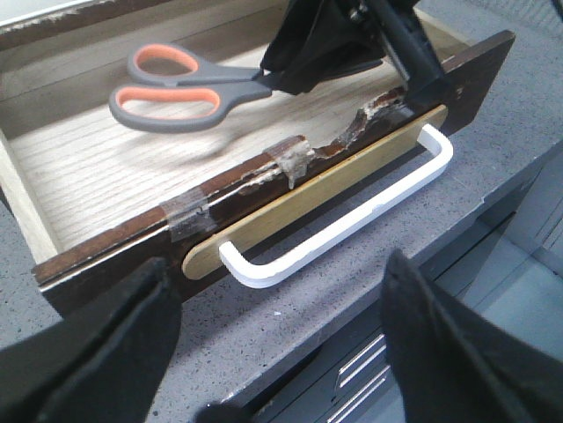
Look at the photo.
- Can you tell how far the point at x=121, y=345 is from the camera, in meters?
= 0.082
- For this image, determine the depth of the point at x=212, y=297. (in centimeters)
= 36.6
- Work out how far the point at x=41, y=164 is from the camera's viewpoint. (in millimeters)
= 298
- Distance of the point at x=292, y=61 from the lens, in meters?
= 0.282
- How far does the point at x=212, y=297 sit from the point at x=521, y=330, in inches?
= 44.8
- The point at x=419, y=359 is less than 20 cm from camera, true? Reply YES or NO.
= YES
